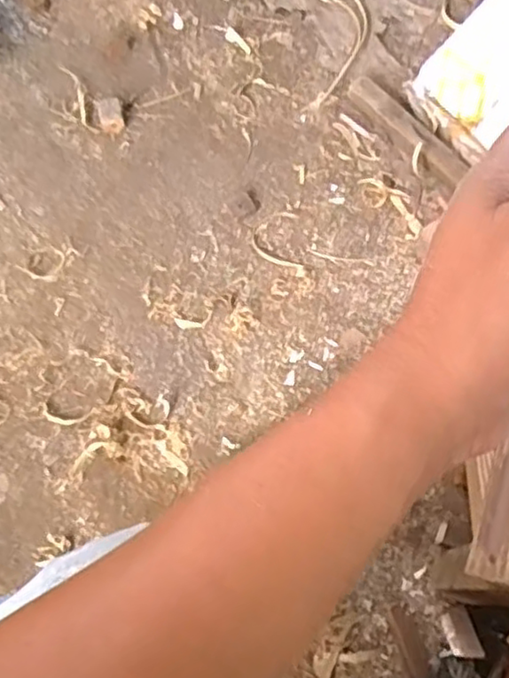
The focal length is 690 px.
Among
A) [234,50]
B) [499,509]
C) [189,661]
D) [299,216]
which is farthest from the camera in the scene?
[234,50]

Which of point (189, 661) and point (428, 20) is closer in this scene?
point (189, 661)

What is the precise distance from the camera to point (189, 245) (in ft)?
2.820

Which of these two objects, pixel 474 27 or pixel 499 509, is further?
pixel 474 27

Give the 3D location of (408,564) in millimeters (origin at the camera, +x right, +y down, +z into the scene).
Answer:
(165, 241, 713)

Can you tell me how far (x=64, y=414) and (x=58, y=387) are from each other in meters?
0.032

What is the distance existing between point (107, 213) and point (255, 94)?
0.256 m

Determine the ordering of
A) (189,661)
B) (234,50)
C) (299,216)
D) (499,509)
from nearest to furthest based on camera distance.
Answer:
(189,661), (499,509), (299,216), (234,50)

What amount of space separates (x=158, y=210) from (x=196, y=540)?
724 mm

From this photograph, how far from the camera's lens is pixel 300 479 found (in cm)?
20.1

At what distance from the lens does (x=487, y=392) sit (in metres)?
0.202

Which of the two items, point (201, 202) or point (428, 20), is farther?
point (428, 20)

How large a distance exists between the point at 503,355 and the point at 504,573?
27.5 cm

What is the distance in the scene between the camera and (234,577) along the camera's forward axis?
7.69 inches

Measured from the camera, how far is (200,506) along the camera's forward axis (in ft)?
0.681

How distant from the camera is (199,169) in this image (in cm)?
90.1

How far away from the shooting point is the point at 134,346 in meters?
0.813

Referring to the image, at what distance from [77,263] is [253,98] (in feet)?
1.058

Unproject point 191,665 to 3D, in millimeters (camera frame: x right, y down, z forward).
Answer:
(-18, 95, 193)

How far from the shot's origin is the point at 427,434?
20.2 cm

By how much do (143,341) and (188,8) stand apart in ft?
1.666

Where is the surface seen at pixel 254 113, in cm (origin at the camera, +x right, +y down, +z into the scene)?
(0.0, -29.5, 92.9)

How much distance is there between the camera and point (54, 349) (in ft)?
2.706
